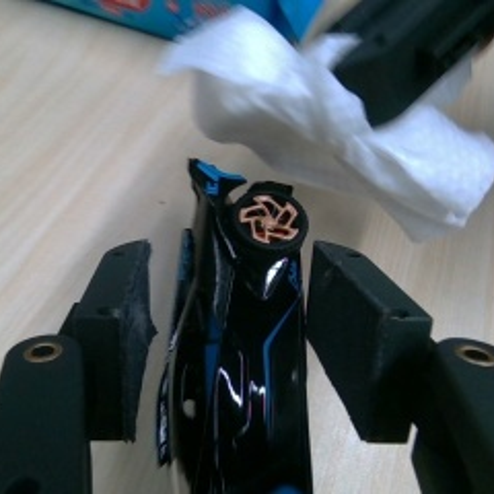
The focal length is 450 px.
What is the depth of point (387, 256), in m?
0.198
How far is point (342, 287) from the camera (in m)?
0.084
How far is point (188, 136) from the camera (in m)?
0.233
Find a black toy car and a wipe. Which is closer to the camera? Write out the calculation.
Black toy car: at (231, 396), depth ≈ 8.5 cm
Wipe: at (274, 106), depth ≈ 11.5 cm
Depths: 8.5 < 11.5
Closer: black toy car
